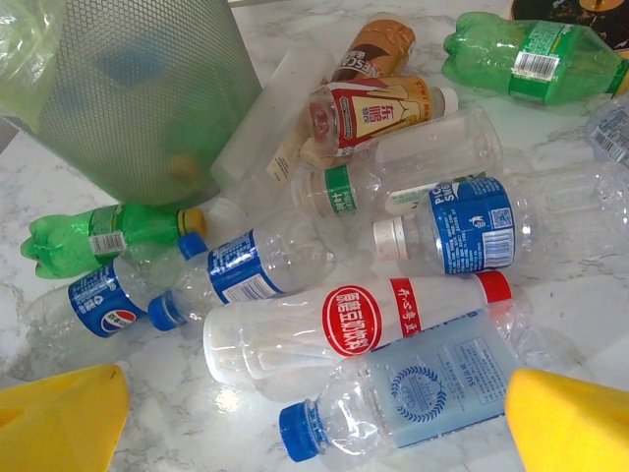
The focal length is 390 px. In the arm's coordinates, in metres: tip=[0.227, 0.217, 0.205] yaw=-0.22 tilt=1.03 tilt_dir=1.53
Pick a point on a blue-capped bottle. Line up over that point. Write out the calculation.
Blue-capped bottle: pixel (393, 398)
Spot straight below the gripper: (393, 443)
Offset right in the image ≈ 0.003 m
Offset up in the image ≈ 0.021 m
Image right, in the arm's axes = (cos(yaw), sin(yaw)) = (cos(-0.22), sin(-0.22)) = (0.976, -0.218)
Image up, in the arm's axes = (-sin(yaw), cos(yaw)) = (0.218, 0.976)
Move = offset right · image right + offset up · image up = 0.003 · (0.976, -0.218) + 0.021 · (0.218, 0.976) = (0.008, 0.020) m
New position = tip + move = (0.227, 0.217) + (0.008, 0.020) = (0.235, 0.237) m
Distance to move = √(0.008² + 0.020²) = 0.022 m
Lined up already (within 0.02 m)? 0.022 ≥ 0.02, so no
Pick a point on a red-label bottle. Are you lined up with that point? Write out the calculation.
Red-label bottle: pixel (359, 319)
Spot straight below the gripper: (393, 443)
Offset right in the image ≈ -0.014 m
Offset up in the image ≈ 0.070 m
Image right, in the arm's axes = (cos(yaw), sin(yaw)) = (cos(-0.22), sin(-0.22)) = (0.976, -0.218)
Image up, in the arm's axes = (-sin(yaw), cos(yaw)) = (0.218, 0.976)
Move = offset right · image right + offset up · image up = -0.014 · (0.976, -0.218) + 0.070 · (0.218, 0.976) = (0.002, 0.071) m
New position = tip + move = (0.227, 0.217) + (0.002, 0.071) = (0.229, 0.288) m
Distance to move = √(0.002² + 0.071²) = 0.071 m
Lined up (within 0.02 m)? 0.071 ≥ 0.02, so no
